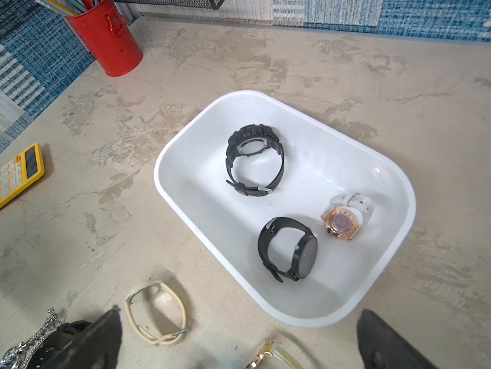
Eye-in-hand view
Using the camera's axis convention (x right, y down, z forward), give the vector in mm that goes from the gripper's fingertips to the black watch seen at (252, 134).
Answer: (15, -115, 200)
